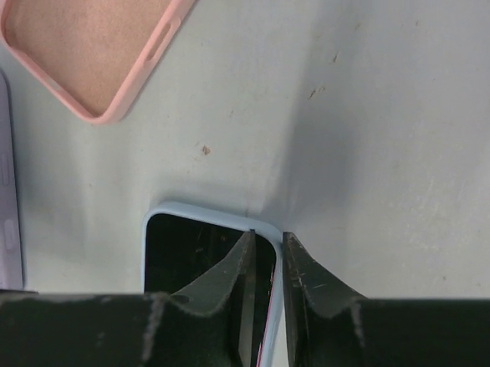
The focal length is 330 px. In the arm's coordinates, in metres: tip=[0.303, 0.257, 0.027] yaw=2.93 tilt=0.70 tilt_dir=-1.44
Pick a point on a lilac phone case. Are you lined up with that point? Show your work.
Lilac phone case: at (10, 236)
Spot straight below the gripper: (269, 238)
Gap right in the picture: about -0.170 m
Gap up in the picture: about -0.015 m
Picture right, in the arm's axes = (cos(yaw), sin(yaw)) = (cos(2.93), sin(2.93)) = (-0.978, 0.210)
Picture up, in the arm's axes = (-sin(yaw), cos(yaw)) = (-0.210, -0.978)
Move = gap right * picture right + gap up * picture up = -0.170 * (-0.978, 0.210) + (-0.015) * (-0.210, -0.978) = (0.169, -0.021) m
Goal = tip + move = (0.303, 0.257) + (0.169, -0.021) = (0.472, 0.236) m
Length of the move = sqrt(0.169^2 + (-0.021)^2) = 0.170 m
Lined up (within 0.02 m)? 0.170 >= 0.02, so no
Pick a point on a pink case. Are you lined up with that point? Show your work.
Pink case: at (58, 39)
Spot straight below the gripper: (269, 238)
Gap right in the picture: about -0.106 m
Gap up in the picture: about 0.093 m
Picture right, in the arm's axes = (cos(yaw), sin(yaw)) = (cos(2.93), sin(2.93)) = (-0.978, 0.210)
Picture up, in the arm's axes = (-sin(yaw), cos(yaw)) = (-0.210, -0.978)
Move = gap right * picture right + gap up * picture up = -0.106 * (-0.978, 0.210) + 0.093 * (-0.210, -0.978) = (0.084, -0.113) m
Goal = tip + move = (0.303, 0.257) + (0.084, -0.113) = (0.387, 0.144) m
Length of the move = sqrt(0.084^2 + (-0.113)^2) = 0.141 m
Lined up (within 0.02 m)? 0.141 >= 0.02, so no
